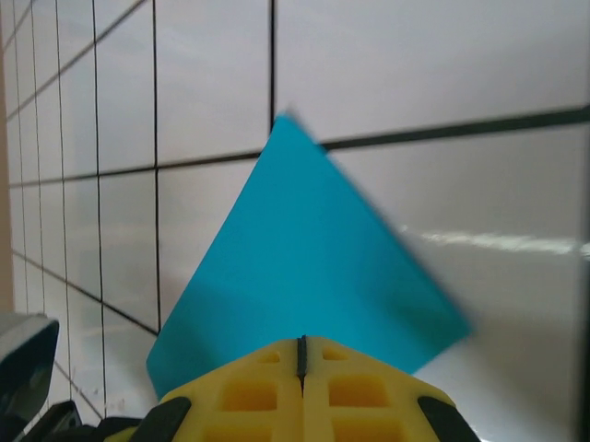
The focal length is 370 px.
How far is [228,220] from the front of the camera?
6.45 inches

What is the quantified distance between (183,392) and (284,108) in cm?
10.4

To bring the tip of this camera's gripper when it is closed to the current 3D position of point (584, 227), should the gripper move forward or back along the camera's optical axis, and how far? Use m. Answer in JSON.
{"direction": "back", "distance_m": 0.017}

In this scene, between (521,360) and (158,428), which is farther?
(521,360)

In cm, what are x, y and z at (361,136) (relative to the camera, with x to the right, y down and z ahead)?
(2.1, -2.7, 11.3)

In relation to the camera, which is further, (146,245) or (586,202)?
(146,245)

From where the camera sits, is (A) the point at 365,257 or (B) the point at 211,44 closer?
(A) the point at 365,257

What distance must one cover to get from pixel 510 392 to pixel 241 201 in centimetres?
11.4

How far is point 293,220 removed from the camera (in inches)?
5.32

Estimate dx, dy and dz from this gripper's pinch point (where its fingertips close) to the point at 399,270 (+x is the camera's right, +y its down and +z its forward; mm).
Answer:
(29, -21, 13)

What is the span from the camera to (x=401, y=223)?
0.345 ft

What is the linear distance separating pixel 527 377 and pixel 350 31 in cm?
10.8

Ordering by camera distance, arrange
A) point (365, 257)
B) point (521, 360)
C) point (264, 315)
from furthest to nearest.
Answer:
point (264, 315)
point (365, 257)
point (521, 360)

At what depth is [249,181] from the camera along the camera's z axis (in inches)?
5.99

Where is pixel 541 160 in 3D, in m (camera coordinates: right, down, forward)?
(0.055, -0.014, 0.081)

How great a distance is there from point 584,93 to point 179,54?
17.6 cm

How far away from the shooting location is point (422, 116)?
0.326 feet

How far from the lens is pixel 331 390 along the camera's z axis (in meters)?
0.069

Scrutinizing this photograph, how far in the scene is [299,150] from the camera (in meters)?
0.132

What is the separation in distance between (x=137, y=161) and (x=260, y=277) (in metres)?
0.130

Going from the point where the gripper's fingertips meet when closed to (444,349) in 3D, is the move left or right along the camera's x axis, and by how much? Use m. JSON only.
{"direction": "right", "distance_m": 0.039}

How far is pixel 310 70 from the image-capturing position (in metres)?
0.127

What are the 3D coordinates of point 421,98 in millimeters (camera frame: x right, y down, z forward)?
(35, -35, 99)

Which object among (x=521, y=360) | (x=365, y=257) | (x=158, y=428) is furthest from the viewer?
(x=365, y=257)

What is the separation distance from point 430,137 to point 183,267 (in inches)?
5.62

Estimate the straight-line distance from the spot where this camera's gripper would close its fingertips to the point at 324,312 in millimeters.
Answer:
35

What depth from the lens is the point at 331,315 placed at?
0.125 m
